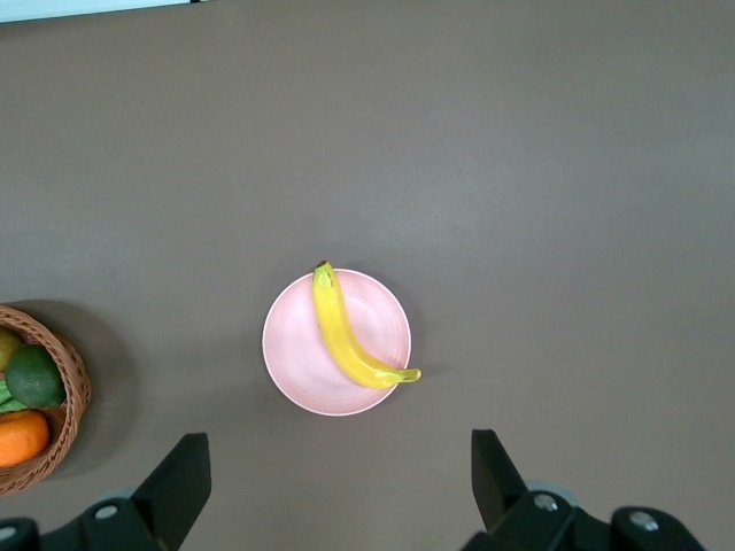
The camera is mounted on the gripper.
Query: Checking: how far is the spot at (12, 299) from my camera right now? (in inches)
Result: Around 24.0 in.
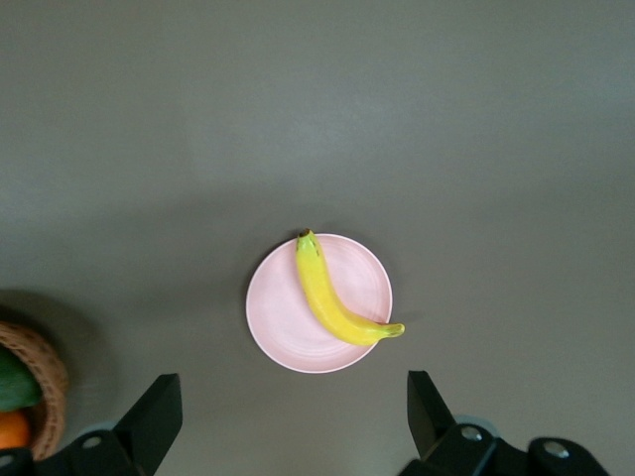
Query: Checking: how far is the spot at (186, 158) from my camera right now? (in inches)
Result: Around 18.8 in.
